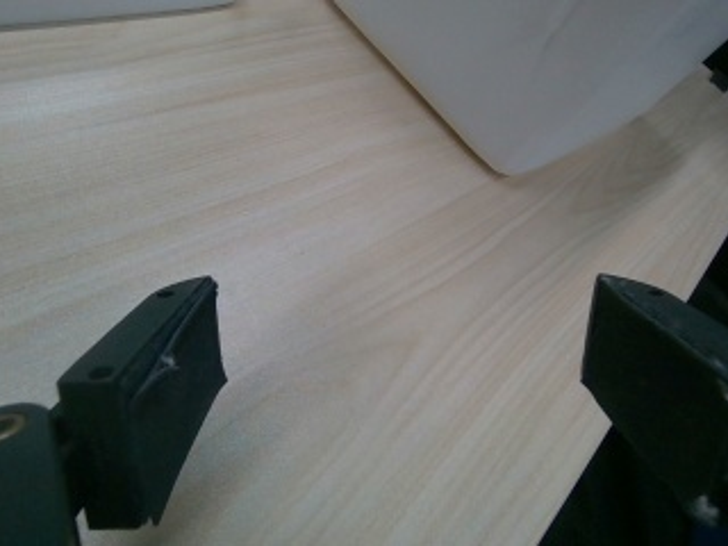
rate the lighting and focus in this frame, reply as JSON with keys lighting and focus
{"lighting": "dim but usable", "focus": "slightly soft"}
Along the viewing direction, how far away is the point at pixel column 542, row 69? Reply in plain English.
About 8.2 inches from the camera.
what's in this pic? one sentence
A wrist-camera view of an open black gripper above a light wood-grain tabletop, with pale grey-white objects partly in view at the top.
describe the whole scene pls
Two dark gripper fingers are open over a pale wood-grain surface, with nothing between them. A plain whitish-grey object with a rounded corner sits at the top right, and the edge of another pale object shows at the top left. Past the edge of the surface at the lower right it's very dark.
